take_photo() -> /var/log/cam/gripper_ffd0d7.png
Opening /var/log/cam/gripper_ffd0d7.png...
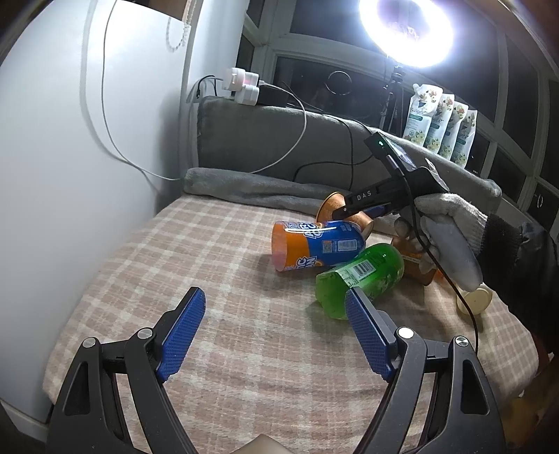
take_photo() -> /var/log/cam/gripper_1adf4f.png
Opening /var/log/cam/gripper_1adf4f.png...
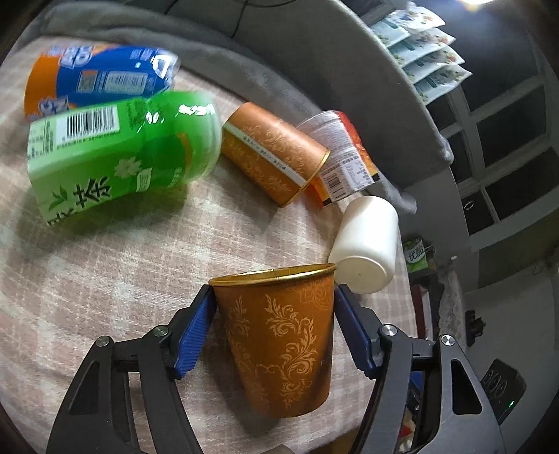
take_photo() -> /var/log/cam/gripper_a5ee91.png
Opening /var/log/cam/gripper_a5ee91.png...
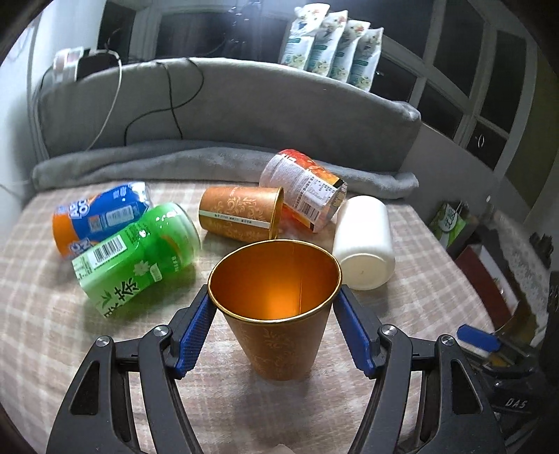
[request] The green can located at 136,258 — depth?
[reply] The z-distance from the camera to the green can located at 136,258 is 14.9 cm.
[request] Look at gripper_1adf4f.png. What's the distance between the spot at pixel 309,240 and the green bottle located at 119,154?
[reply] Measured point to point, the spot at pixel 309,240 and the green bottle located at 119,154 are 19.2 cm apart.
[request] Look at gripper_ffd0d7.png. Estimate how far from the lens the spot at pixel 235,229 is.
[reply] The distance from the camera to the spot at pixel 235,229 comes out to 35.2 cm.
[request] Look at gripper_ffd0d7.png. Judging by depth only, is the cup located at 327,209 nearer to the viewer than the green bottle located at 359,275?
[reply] No.
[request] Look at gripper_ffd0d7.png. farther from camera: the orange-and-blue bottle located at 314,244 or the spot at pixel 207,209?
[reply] Depth comparison of the orange-and-blue bottle located at 314,244 and the spot at pixel 207,209: the farther is the spot at pixel 207,209.
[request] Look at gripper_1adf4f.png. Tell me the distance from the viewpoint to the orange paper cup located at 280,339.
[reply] Relative to the camera, the orange paper cup located at 280,339 sits at a depth of 8.8 cm.
